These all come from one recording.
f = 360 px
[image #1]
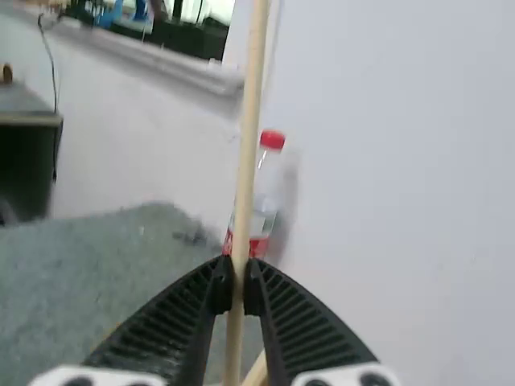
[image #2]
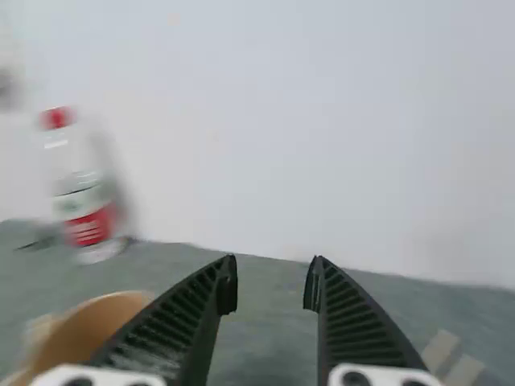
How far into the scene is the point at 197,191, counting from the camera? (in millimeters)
553 millimetres
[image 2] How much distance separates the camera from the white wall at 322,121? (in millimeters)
425 millimetres
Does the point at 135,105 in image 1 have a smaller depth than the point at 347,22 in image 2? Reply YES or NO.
NO
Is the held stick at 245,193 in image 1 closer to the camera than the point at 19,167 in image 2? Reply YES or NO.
YES
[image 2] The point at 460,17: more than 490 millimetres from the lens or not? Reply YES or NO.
NO
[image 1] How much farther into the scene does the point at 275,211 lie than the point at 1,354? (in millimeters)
172 millimetres
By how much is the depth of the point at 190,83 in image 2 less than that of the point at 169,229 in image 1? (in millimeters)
203 millimetres
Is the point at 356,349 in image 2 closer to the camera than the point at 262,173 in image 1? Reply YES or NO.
YES
